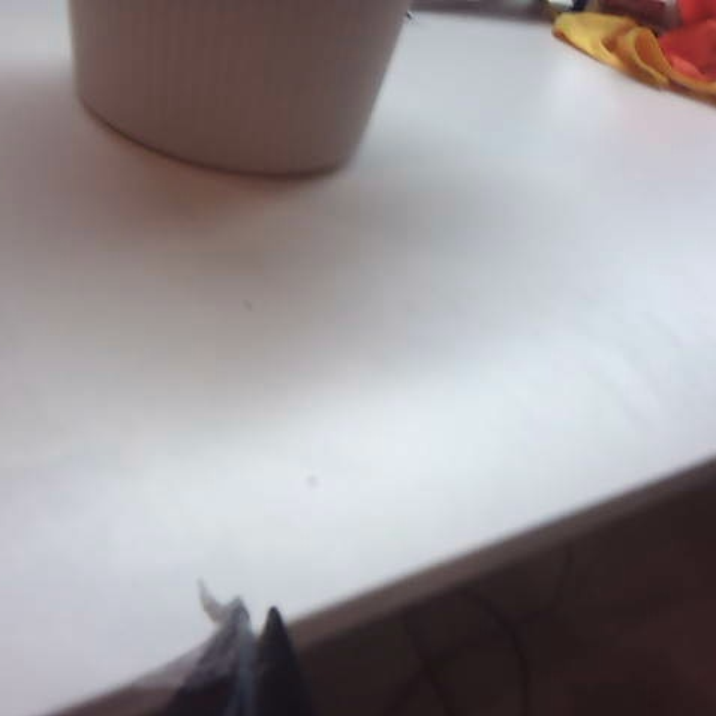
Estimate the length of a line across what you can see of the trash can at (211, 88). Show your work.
Actual size ≈ 18.1 cm
Opposite edges: (75, 88), (379, 88)
Apparent size = 379 − 75 = 304 px
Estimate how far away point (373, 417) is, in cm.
28.3
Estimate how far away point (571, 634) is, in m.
0.999
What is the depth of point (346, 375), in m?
0.298
